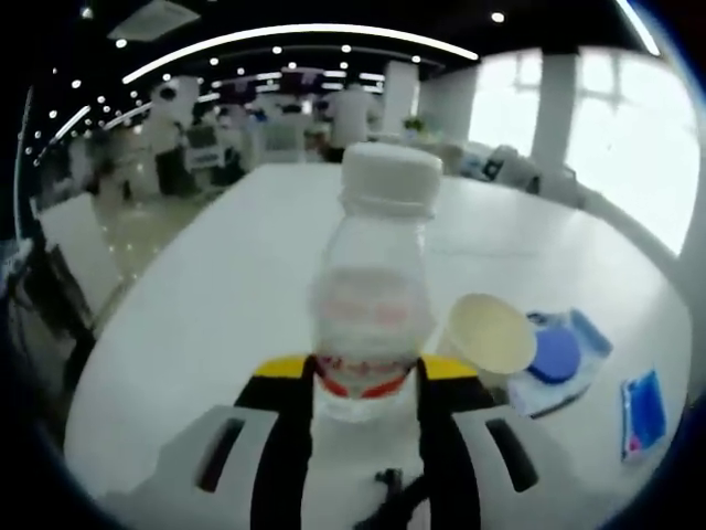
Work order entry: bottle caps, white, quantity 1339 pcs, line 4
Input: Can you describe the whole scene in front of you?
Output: My gripper is holding a clear plastic bottle with a white cap over a large white table. To the right on the table are a pale cup, a round blue object and some blue and white packets. Behind it is a bright indoor space with people, ceiling lights and large windows.
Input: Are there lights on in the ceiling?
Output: Yes, several are on.
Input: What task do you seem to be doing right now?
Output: Gripping and moving a bottle
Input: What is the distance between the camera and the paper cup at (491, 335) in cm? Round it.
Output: 13
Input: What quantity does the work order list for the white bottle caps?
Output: 1339 pcs
